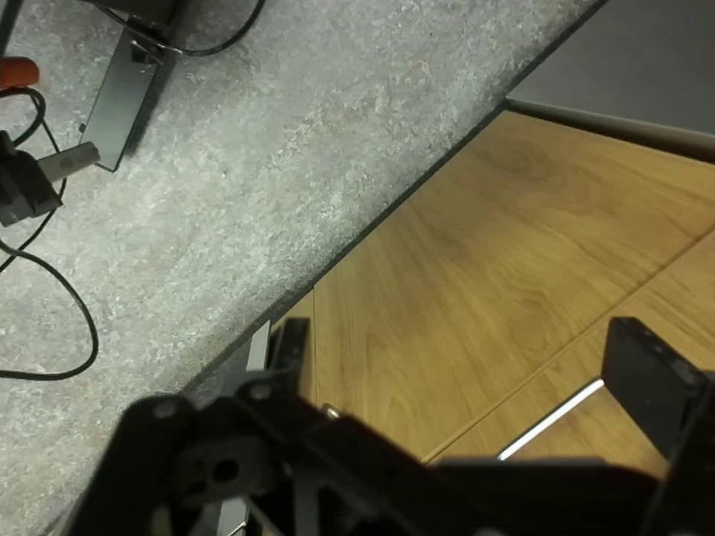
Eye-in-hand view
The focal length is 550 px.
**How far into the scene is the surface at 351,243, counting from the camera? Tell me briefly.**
Roughly 1.093 m from the viewpoint.

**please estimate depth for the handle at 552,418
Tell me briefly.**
Close to 0.371 m.

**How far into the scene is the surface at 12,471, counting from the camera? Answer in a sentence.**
Its depth is about 1.187 m.

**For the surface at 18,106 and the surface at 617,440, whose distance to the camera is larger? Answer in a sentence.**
That would be the surface at 18,106.

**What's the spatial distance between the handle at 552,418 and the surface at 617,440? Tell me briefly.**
0.043 m

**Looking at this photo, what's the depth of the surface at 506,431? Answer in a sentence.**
The surface at 506,431 sits about 0.407 m away.

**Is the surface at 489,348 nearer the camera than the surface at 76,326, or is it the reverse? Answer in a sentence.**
Pretty sure it's the surface at 489,348.

